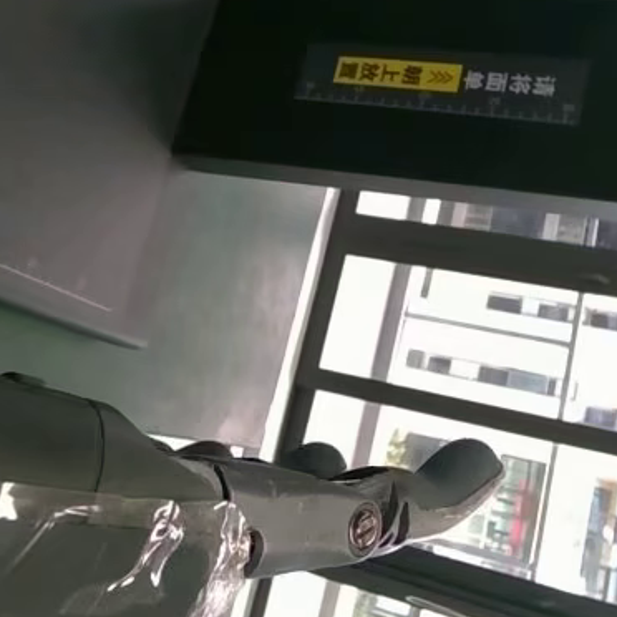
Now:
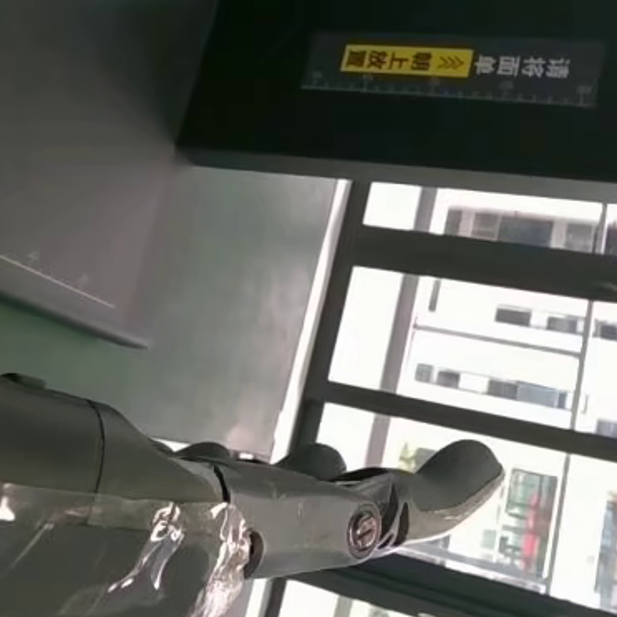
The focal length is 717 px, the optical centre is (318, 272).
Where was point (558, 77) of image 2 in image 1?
[544, 94]
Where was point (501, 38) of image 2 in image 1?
[490, 54]
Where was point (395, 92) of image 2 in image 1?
[386, 104]
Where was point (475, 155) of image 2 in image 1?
[462, 168]
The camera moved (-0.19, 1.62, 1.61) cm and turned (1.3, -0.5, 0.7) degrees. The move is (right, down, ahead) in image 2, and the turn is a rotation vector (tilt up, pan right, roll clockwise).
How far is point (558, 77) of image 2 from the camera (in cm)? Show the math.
Match in image 1: (544, 94)
Lens distortion: small
With the camera's turn undone = (544, 94) rotated by (-1.3, 0.5, -0.7) degrees = (548, 108)
Parallax in y = 108 − 77 = 31 px
Pixels from centre = 108 − 272 = -164 px
Depth = (focal length × move down − pixels from centre × move ahead) / parallax = (717 × 1.62 − (-164) × 1.61) / 31 = (1161.54 − (-264.04)) / 31 = 1425.58 / 31 = 46.0 cm
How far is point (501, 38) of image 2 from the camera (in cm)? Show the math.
Match in image 1: (490, 54)
Lens distortion: small
With the camera's turn undone = (490, 54) rotated by (-1.3, 0.5, -0.7) degrees = (493, 69)
Parallax in y = 69 − 38 = 31 px
Pixels from centre = 69 − 272 = -203 px
Depth = (focal length × move down − pixels from centre × move ahead) / parallax = (717 × 1.62 − (-203) × 1.61) / 31 = (1161.54 − (-326.83)) / 31 = 1488.37 / 31 = 48.0 cm
